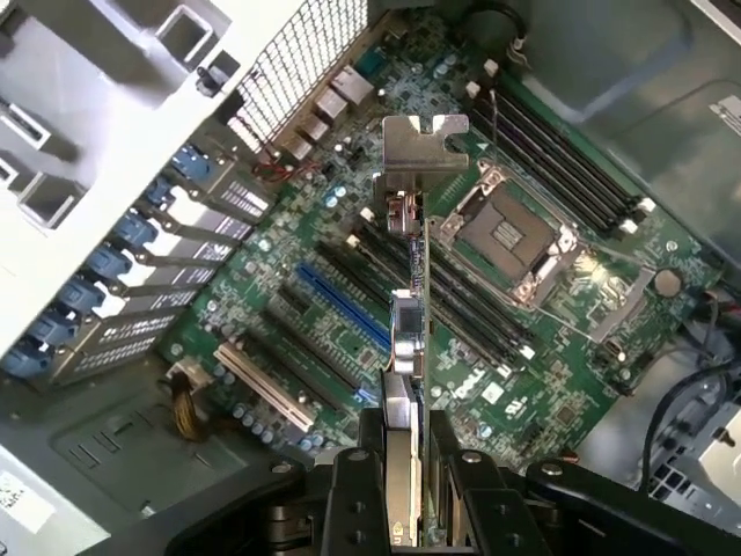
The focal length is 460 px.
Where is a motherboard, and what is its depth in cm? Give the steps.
Location: (564, 278)
Endpoints: (280, 173), (600, 418)
Size in the image = sqrt((600 - 280)^2 + (418 - 173)^2) = 403 px
Actual size: about 29.3 cm
Distance from the camera = focal length * actual size / size in the image = 460 * 29.3 / 403 = 33.4 cm
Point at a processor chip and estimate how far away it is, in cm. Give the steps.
Location: (511, 236)
Endpoints: (480, 210), (539, 259)
Size in the image = sqrt((539 - 480)^2 + (259 - 210)^2) = 77 px
Actual size: about 5.5 cm
Distance from the camera = focal length * actual size / size in the image = 460 * 5.5 / 77 = 32.9 cm
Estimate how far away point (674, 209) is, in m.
0.325
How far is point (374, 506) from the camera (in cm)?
8.4
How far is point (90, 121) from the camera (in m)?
0.340
